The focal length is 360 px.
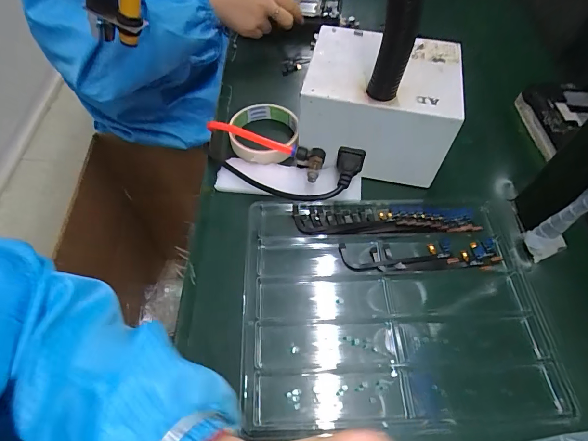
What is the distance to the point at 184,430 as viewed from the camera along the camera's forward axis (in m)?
0.20

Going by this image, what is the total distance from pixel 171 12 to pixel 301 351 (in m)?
0.44

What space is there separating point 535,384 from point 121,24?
476mm

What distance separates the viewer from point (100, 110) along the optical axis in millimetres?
674

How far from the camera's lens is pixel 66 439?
0.22m

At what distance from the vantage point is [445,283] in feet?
1.14

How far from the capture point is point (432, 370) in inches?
12.07

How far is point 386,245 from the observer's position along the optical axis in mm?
366

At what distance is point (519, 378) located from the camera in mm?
301

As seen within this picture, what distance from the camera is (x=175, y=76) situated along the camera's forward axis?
2.074 ft

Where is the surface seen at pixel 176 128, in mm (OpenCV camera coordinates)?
(-221, -173, 684)

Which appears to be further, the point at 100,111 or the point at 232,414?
the point at 100,111

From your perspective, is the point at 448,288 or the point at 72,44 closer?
the point at 448,288

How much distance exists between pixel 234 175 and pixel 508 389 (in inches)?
12.85

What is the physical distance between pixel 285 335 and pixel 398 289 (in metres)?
0.11

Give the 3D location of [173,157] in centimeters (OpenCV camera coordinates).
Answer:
(-24.1, -12.6, 72.7)

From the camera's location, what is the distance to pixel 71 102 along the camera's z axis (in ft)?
4.86

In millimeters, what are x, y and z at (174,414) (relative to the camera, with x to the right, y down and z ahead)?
(-67, 109, 206)

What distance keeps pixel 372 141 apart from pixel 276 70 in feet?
0.83

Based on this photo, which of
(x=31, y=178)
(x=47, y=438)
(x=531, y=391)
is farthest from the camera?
(x=31, y=178)

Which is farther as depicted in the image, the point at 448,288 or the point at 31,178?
the point at 31,178

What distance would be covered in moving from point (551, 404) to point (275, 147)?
33.8cm

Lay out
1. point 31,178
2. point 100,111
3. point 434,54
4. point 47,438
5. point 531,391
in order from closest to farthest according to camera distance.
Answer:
1. point 47,438
2. point 531,391
3. point 434,54
4. point 100,111
5. point 31,178
